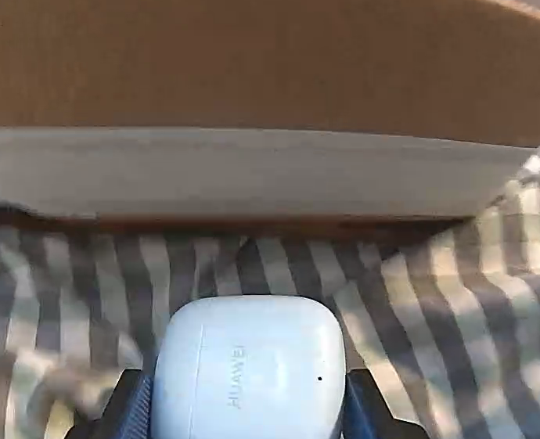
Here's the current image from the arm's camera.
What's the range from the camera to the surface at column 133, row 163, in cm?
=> Maybe 12.1 centimetres.
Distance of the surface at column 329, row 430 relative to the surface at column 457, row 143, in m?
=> Approximately 0.082 metres.
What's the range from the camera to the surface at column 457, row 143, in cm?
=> 12.4 centimetres.
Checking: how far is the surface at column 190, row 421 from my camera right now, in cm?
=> Estimated at 10.3 centimetres.
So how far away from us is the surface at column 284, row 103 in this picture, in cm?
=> Maybe 10.8 centimetres.
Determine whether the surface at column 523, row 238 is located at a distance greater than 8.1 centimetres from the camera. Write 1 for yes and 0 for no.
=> 1
